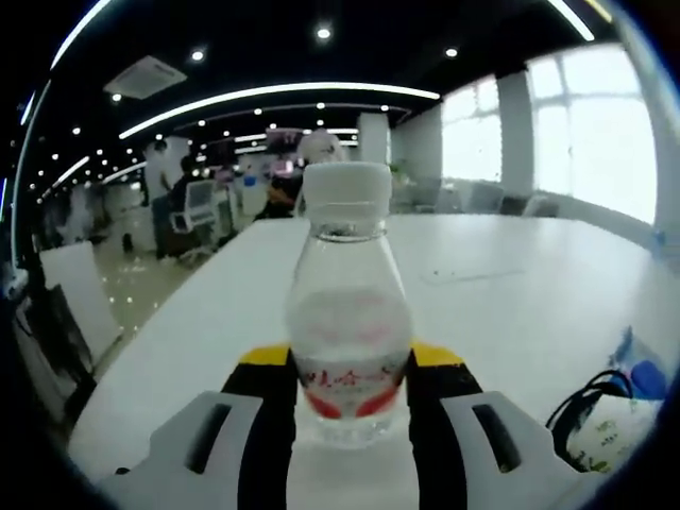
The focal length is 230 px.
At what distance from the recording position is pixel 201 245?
2354mm

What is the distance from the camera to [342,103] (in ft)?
14.548

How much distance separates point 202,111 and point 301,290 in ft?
18.337

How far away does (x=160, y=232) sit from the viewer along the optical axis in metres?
2.271

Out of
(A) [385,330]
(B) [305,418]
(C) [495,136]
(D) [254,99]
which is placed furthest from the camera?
(D) [254,99]

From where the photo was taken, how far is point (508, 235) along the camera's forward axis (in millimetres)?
642

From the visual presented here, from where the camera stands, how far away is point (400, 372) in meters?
0.088

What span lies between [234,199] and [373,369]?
3.541 metres

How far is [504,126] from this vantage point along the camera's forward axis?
89.64 inches

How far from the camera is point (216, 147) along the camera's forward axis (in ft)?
8.499

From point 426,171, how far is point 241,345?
17.558ft

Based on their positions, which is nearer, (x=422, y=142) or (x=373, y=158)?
(x=422, y=142)

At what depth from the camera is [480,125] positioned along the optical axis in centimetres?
279.7

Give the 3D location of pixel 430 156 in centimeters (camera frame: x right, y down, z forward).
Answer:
(183.6, -208.1, 453.2)

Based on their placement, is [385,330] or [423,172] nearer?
[385,330]

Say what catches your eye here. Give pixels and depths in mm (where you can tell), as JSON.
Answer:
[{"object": "white table", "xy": [510, 308], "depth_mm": 263}, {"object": "clear water bottle", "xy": [349, 308]}]

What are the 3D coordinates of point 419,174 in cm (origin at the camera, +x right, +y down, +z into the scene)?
(172.8, -184.0, 516.7)

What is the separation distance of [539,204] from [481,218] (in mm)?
684
